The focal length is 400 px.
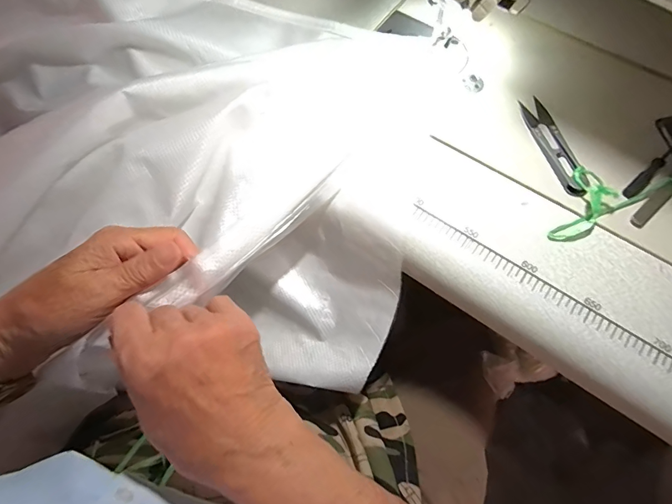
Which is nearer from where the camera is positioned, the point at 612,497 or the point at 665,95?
the point at 665,95

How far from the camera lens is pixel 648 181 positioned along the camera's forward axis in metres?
0.32

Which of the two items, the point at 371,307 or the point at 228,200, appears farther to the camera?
the point at 371,307

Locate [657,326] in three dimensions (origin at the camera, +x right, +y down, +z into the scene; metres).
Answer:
(0.228, 0.053, 0.286)

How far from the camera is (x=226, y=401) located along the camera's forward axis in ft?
0.73

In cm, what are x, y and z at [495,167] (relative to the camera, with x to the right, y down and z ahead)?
(13.4, -7.1, 34.1)

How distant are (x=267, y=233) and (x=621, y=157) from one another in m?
0.30

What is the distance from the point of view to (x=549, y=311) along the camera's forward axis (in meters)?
0.29

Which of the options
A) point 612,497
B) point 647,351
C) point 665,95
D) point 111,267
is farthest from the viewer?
point 612,497

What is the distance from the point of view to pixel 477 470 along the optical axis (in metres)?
0.41

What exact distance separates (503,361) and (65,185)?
473 mm

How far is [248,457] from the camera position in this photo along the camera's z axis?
0.22 m

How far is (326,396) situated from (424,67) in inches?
13.34

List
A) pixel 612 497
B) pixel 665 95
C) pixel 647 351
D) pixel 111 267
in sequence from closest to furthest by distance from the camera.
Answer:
pixel 111 267
pixel 647 351
pixel 665 95
pixel 612 497

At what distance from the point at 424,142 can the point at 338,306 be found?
0.545 ft

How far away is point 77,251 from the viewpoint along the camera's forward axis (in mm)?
248

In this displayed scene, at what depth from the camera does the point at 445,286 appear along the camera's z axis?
1.051ft

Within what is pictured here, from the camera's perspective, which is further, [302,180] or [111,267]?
[302,180]

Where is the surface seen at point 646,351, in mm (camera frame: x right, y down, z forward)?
(215, 69, 280)

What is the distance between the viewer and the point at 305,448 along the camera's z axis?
9.16 inches

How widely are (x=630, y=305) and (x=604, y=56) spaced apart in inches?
9.77

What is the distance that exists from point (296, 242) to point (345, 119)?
125 mm

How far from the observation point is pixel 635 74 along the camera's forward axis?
1.229ft
